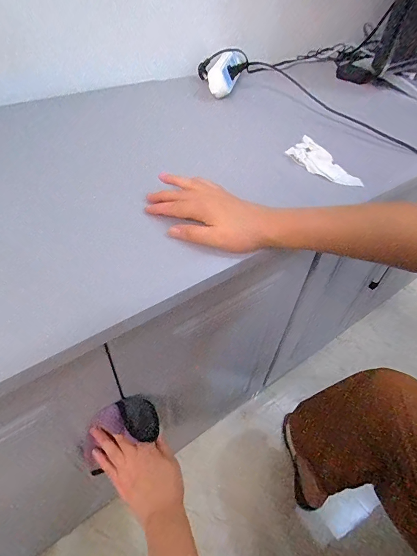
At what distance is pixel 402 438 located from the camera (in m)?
0.58

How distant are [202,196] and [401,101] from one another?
0.72 meters

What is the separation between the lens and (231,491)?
2.782 ft

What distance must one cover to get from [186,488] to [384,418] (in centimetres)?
51.5

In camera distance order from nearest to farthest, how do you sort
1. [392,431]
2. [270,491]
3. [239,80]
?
[392,431] → [239,80] → [270,491]

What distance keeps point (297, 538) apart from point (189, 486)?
291mm

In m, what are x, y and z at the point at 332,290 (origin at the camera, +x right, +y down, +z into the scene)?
(0.425, 0.043, 1.125)

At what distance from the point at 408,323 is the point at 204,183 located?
103.5 cm

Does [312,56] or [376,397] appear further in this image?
[312,56]

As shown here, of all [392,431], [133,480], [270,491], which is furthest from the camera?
[270,491]

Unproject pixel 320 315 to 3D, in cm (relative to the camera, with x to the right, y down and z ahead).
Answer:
(40.3, 13.3, 118.4)

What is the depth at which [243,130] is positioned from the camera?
78.3 cm

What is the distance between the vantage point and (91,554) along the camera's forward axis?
77.5cm

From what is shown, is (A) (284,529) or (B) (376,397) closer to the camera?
(B) (376,397)

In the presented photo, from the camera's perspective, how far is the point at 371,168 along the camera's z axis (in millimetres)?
682

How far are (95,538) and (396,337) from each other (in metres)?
1.08

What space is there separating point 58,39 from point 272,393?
111.2 cm

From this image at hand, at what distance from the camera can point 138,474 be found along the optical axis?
44.7cm

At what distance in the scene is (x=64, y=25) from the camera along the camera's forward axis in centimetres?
78.9

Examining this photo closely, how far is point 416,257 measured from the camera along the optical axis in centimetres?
32.6

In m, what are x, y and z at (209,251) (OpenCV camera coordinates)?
(0.002, -0.030, 0.373)

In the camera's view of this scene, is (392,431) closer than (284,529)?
Yes

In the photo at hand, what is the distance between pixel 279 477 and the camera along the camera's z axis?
888mm
